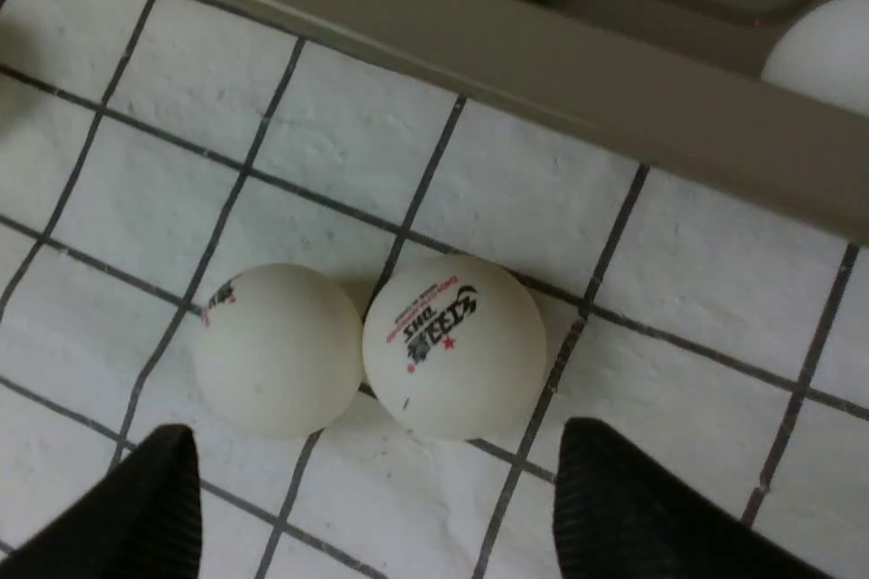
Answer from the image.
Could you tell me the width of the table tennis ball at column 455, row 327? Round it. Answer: 0.04 m
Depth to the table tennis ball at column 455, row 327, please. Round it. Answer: Roughly 0.16 m.
